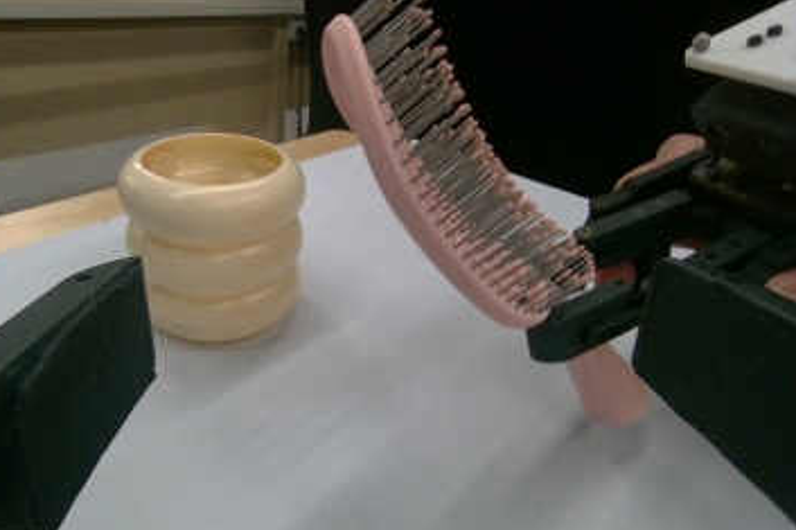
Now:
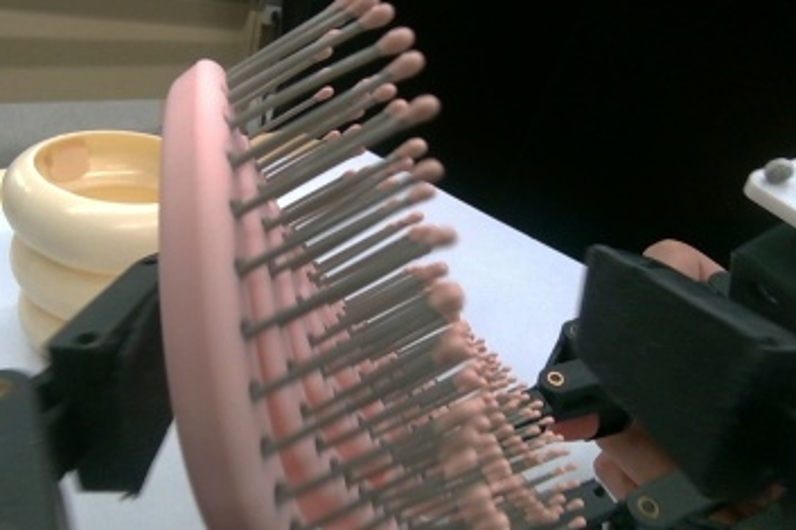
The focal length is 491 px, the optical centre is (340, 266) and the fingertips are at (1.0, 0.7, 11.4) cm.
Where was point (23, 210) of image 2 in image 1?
[138, 202]
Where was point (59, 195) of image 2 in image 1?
[164, 184]
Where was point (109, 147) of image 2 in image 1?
[192, 149]
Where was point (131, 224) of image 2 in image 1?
[223, 202]
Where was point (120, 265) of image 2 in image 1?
[220, 236]
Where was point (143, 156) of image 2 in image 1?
[220, 154]
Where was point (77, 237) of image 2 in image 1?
[183, 218]
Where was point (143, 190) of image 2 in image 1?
[223, 180]
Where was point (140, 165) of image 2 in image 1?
[218, 162]
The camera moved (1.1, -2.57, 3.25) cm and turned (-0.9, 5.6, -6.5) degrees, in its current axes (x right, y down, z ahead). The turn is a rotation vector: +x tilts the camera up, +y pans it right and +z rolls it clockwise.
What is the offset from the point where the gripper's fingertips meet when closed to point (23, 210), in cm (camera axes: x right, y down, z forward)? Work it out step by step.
Match in image 1: (138, 202)
Lens distortion: small
Corrected for the turn = (138, 202) rotated by (0.9, -5.6, 6.5) degrees = (88, 165)
Shift in x = 88 - 23 = 65 px
Pixels from centre = 88 - 340 = -252 px
Depth = (focal length · move right - pixels from centre · move ahead) / shift = (491 · 1.1 - (-252) · 3.25) / 65 = (540.1 - (-819)) / 65 = 1359.1 / 65 = 20.9 cm
Right of the camera = (x - centre x) · depth / focal length = (23 - 340) · 20.9 / 491 = -13.5 cm
Down from the camera = (y - centre y) · depth / focal length = (210 - 266) · 20.9 / 491 = -2.4 cm
From the fingertips = (right, down, depth) - fingertips = (-13.5, -2.4, 20.9) - (1.0, 0.7, 11.4) = (-14.5, -3.1, 9.5) cm
Is that point where the fingertips would close? no
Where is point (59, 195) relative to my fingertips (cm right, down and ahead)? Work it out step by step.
Match in image 1: (164, 184)
Lens distortion: small
Corrected for the turn = (164, 184) rotated by (0.9, -5.6, 6.5) degrees = (119, 150)
Shift in x = 119 - 59 = 60 px
Pixels from centre = 119 - 340 = -221 px
Depth = (focal length · move right - pixels from centre · move ahead) / shift = (491 · 1.1 - (-221) · 3.25) / 60 = (540.1 - (-718.25)) / 60 = 1258.35 / 60 = 21.0 cm
Right of the camera = (x - centre x) · depth / focal length = (59 - 340) · 21.0 / 491 = -12.0 cm
Down from the camera = (y - centre y) · depth / focal length = (195 - 266) · 21.0 / 491 = -3.0 cm
From the fingertips = (right, down, depth) - fingertips = (-12.0, -3.0, 21.0) - (1.0, 0.7, 11.4) = (-13.0, -3.7, 9.6) cm
Is that point where the fingertips would close? no
